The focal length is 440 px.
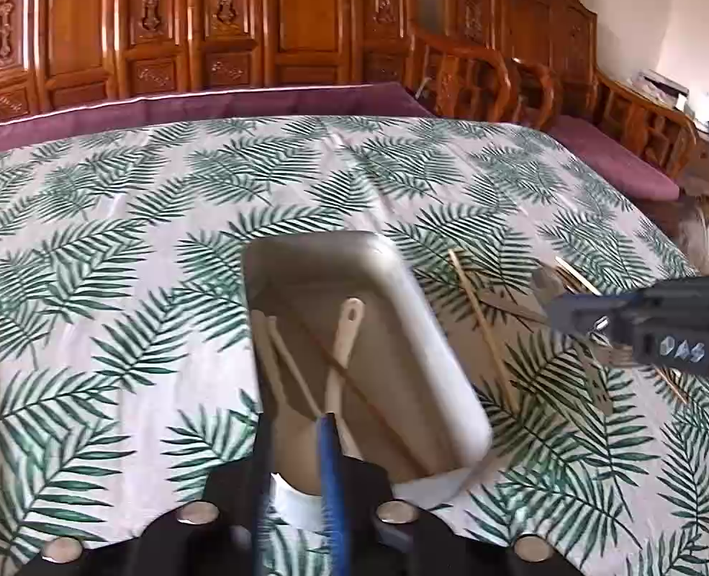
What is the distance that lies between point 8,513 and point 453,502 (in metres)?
0.282

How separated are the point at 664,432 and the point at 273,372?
34.1 cm

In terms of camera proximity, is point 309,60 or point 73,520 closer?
point 73,520

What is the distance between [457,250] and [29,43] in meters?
1.376

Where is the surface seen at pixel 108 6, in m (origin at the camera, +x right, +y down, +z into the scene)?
(-0.688, -0.858, 0.969)

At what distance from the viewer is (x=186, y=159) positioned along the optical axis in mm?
549

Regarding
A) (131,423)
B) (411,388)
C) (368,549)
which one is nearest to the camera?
(368,549)

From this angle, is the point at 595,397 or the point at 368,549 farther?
the point at 595,397

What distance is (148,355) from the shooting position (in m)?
0.299

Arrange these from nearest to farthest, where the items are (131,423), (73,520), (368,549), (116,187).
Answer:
(368,549) → (73,520) → (131,423) → (116,187)

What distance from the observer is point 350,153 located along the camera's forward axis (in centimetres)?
60.5

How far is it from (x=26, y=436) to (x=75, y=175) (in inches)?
15.89

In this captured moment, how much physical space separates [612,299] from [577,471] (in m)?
0.144

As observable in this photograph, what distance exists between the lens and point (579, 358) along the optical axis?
0.362m

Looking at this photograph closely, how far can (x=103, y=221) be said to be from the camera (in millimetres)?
423

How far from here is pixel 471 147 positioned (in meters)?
0.702

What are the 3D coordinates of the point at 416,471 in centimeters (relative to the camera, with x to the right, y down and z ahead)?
(4.2, 11.5, 26.3)

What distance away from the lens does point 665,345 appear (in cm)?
14.8

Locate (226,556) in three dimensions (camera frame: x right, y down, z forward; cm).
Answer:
(-2.2, 4.9, 6.7)

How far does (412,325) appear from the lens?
1.067 ft

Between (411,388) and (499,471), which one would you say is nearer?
(499,471)

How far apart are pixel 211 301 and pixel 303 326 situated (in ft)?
0.267

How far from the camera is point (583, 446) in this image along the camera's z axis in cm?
29.0
